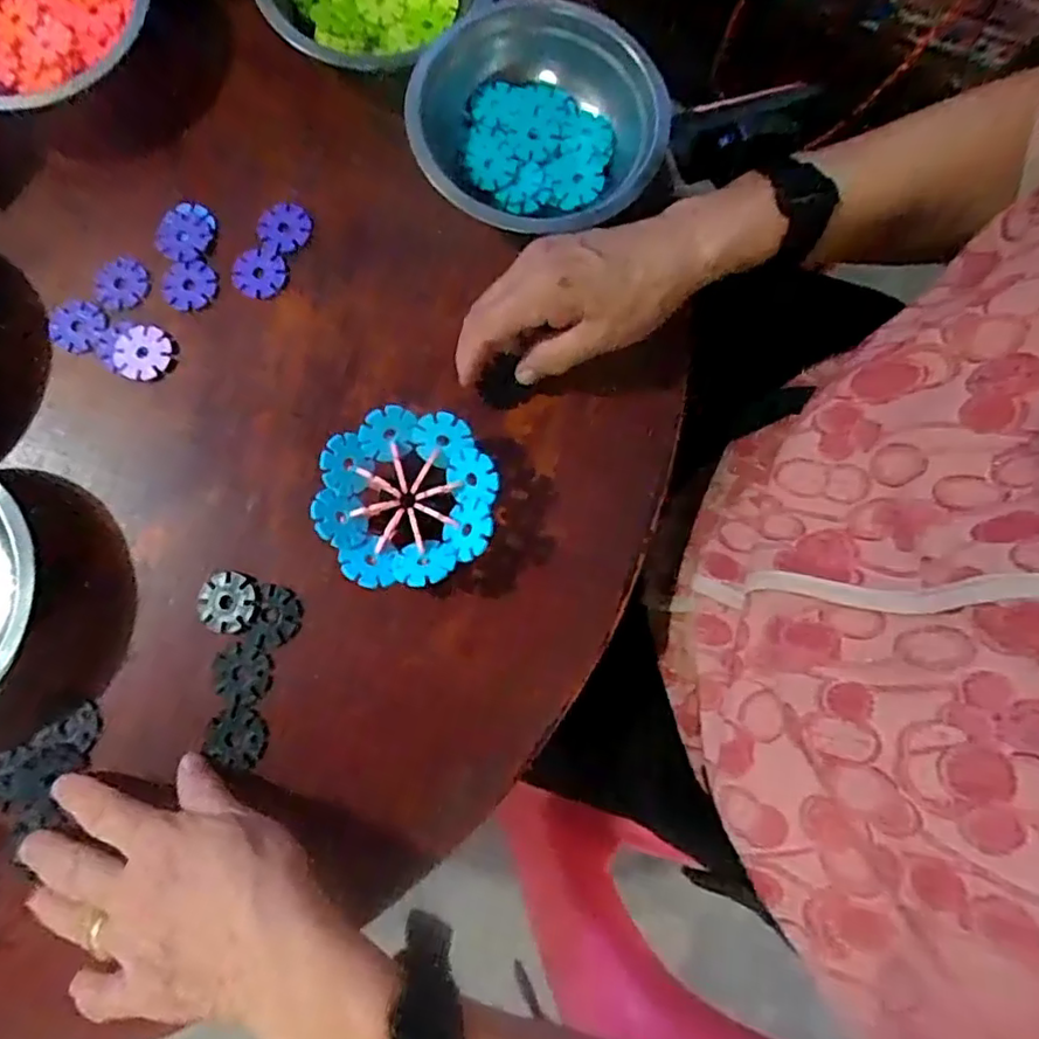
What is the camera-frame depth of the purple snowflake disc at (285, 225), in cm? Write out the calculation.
Edge pixels: (256, 229), (313, 229)
True span across the view ≈ 3.5 cm
Span in pixels = 313 − 256 = 57 px
Focal length ≈ 670 px
Distance = focal length × true span ÷ span in pixels = 670 × 3.5 ÷ 57 = 41.1 cm
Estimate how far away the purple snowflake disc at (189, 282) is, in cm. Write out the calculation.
Edge pixels: (161, 285), (218, 285)
True span across the view ≈ 3.4 cm
Span in pixels = 218 − 161 = 57 px
Distance = focal length × true span ÷ span in pixels = 670 × 3.4 ÷ 57 = 40.0 cm
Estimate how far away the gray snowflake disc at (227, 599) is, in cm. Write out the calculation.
Edge pixels: (227, 570), (227, 635)
True span across the view ≈ 3.4 cm
Span in pixels = 635 − 570 = 65 px
Distance = focal length × true span ÷ span in pixels = 670 × 3.4 ÷ 65 = 35.0 cm
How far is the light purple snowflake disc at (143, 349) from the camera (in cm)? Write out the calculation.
Edge pixels: (111, 353), (177, 353)
True span across the view ≈ 3.9 cm
Span in pixels = 177 − 111 = 66 px
Distance = focal length × true span ÷ span in pixels = 670 × 3.9 ÷ 66 = 39.6 cm
